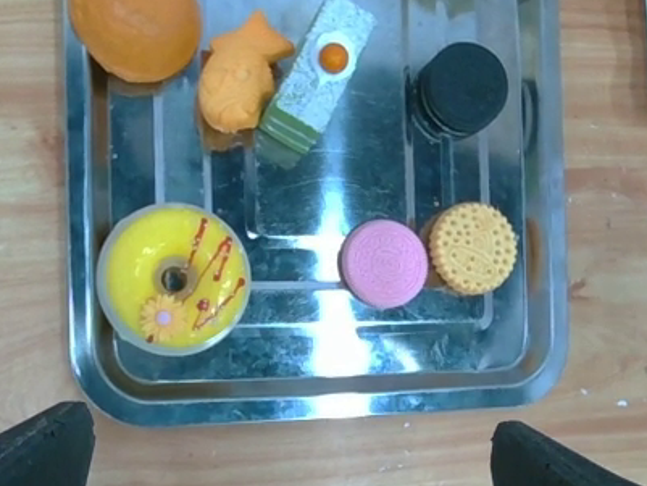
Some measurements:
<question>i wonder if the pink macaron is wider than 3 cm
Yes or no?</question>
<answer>yes</answer>
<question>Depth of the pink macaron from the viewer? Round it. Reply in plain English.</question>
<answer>35 cm or so.</answer>
